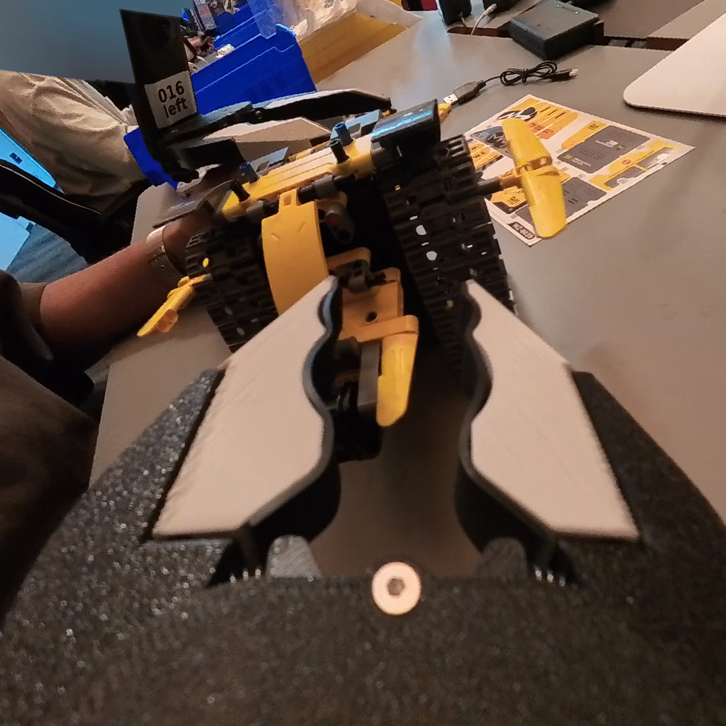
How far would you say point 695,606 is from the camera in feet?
0.174

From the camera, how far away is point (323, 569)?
0.671 feet

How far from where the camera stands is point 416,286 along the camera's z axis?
0.183m

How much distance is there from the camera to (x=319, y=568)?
205 mm

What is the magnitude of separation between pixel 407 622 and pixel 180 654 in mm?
26

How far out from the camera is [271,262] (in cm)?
15.8

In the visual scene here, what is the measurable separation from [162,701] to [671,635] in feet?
0.191

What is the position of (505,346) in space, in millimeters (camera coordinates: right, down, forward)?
(35, -5, 98)

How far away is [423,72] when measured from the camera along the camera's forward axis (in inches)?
21.44

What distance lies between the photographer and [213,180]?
0.991 ft

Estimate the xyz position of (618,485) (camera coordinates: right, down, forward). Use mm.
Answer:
(43, 20, 67)

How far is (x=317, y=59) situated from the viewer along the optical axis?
761 mm

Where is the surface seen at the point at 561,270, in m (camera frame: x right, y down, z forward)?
(0.121, -0.057, 0.237)

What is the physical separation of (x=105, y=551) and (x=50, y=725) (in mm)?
20

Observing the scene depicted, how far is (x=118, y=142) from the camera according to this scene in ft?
3.489

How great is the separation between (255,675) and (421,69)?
69.2 centimetres

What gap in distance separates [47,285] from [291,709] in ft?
1.693

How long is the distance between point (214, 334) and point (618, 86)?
0.411 meters
